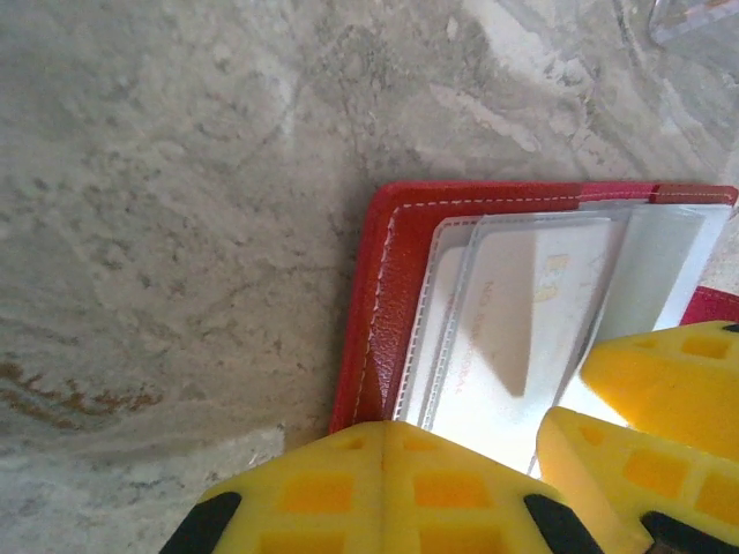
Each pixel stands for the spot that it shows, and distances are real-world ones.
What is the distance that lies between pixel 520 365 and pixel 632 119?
0.223 ft

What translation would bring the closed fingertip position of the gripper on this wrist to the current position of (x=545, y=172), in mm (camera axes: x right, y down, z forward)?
(37, -58, 8)

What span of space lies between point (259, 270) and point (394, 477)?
0.122ft

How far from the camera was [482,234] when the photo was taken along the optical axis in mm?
86

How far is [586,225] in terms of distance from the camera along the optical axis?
108mm

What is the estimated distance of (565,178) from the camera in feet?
0.347

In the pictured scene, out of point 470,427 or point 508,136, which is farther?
point 470,427

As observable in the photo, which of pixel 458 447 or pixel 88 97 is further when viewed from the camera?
pixel 458 447

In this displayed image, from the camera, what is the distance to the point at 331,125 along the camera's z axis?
66 mm

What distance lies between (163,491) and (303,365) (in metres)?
0.030

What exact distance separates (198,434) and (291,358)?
0.063ft

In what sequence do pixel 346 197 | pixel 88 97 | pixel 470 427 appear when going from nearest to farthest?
pixel 88 97, pixel 346 197, pixel 470 427

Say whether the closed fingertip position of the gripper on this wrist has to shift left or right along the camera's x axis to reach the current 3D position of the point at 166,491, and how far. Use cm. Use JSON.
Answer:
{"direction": "left", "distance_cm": 3.6}

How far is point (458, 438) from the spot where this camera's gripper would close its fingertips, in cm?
2.7

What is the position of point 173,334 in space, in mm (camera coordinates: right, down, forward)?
(-29, 8, 65)

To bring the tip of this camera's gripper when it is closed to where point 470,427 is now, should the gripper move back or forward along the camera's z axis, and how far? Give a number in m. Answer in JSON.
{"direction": "forward", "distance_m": 0.020}

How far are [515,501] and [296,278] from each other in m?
0.046

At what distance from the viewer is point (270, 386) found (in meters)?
0.079

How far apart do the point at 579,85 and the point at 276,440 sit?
3.74 inches

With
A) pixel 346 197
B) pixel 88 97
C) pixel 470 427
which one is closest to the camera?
pixel 88 97

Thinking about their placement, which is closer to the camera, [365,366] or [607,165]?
[365,366]

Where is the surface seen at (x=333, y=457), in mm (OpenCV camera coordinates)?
(-7, 29, 74)

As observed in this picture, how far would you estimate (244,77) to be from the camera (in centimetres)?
5.7

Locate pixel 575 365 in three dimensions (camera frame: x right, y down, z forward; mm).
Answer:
(60, 26, 136)

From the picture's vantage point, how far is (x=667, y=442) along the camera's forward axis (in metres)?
0.095

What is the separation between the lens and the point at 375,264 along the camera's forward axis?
0.075 meters

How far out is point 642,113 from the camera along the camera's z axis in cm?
11.5
